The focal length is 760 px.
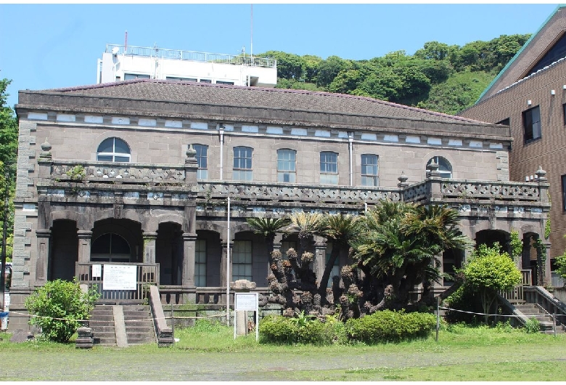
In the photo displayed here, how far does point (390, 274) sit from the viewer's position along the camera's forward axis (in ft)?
82.6

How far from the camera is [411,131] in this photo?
36.2 metres

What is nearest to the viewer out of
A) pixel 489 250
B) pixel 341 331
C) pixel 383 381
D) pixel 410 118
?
pixel 383 381

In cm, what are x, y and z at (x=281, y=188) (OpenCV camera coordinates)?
(-7, -16, 3147)

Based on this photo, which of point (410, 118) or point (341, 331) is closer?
point (341, 331)

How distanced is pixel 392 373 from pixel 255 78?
168 ft

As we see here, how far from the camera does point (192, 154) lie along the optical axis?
29.4 meters

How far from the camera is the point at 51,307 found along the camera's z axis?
22625 mm

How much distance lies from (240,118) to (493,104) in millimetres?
14925

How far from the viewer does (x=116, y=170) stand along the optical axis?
93.7 ft

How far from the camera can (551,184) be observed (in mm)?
35594

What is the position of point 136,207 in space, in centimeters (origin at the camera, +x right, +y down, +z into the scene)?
(-543, 55, 2833)

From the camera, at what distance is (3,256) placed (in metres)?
43.1

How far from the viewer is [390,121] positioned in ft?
118

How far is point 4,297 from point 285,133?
23040 mm

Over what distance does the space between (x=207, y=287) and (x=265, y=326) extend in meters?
8.28

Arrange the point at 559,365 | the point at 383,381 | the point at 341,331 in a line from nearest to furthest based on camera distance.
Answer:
the point at 383,381
the point at 559,365
the point at 341,331

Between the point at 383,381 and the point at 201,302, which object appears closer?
the point at 383,381

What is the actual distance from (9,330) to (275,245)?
10.4 metres

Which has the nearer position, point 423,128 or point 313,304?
point 313,304

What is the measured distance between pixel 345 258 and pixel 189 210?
841 cm

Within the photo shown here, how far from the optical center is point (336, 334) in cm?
2280

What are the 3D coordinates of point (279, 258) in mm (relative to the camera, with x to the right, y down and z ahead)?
(-107, 2144, 24922)
